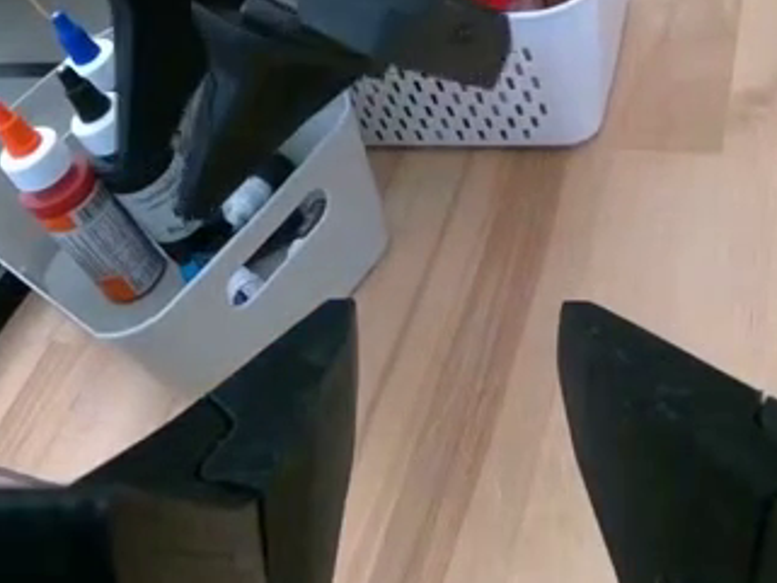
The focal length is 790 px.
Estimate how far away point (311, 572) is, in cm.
7.8
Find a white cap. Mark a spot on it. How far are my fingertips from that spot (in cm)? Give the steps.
Where the fingertips would meet: at (463, 342), depth: about 11.0 cm
White cap: at (32, 170), depth: about 33.3 cm
Ahead = object depth - fingertip depth = 33.3 - 11.0 = 22.3 cm
Right of the fingertips: about -16.3 cm
Down from the fingertips: about -3.4 cm
Total distance = sqrt(ahead^2 + right^2 + down^2) = sqrt(22.3^2 + (-16.3)^2 + (-3.4)^2) = 27.8 cm
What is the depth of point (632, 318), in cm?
30.3
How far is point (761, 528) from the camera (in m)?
0.059
